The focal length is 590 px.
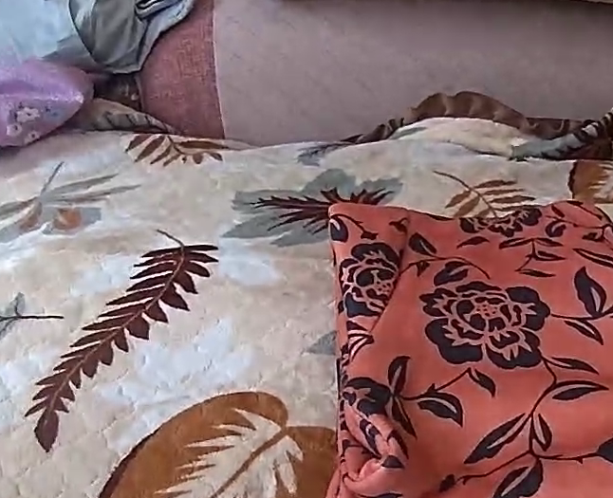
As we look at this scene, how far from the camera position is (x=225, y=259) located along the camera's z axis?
441mm

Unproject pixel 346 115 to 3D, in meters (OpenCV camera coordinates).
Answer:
(0.046, -0.156, 0.663)

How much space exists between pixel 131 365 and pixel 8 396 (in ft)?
0.28

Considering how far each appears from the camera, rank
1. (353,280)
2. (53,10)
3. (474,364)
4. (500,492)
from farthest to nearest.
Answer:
(53,10) > (353,280) > (474,364) > (500,492)

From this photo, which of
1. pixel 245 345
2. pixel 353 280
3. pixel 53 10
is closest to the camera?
pixel 353 280

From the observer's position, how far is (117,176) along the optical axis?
1.912ft

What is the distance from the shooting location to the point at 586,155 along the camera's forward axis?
606mm

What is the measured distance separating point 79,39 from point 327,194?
34.9cm

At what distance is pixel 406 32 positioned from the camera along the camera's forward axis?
25.11 inches

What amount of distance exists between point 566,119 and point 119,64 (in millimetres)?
533

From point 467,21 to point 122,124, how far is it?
41.4cm

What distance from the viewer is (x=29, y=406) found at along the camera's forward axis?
1.058ft

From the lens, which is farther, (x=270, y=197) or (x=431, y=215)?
(x=270, y=197)

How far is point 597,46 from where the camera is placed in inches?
25.29

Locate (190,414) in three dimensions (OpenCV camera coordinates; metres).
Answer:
(-0.067, 0.093, 0.320)

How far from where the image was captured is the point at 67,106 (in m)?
0.59

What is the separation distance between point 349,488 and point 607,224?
12.12 inches

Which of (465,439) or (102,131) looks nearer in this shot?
(465,439)

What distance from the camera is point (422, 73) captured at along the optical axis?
0.65 meters

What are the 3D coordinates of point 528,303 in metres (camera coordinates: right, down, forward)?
(0.130, 0.027, 0.325)

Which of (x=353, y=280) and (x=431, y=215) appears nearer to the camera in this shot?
(x=353, y=280)

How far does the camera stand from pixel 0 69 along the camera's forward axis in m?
0.59

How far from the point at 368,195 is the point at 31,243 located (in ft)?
0.99
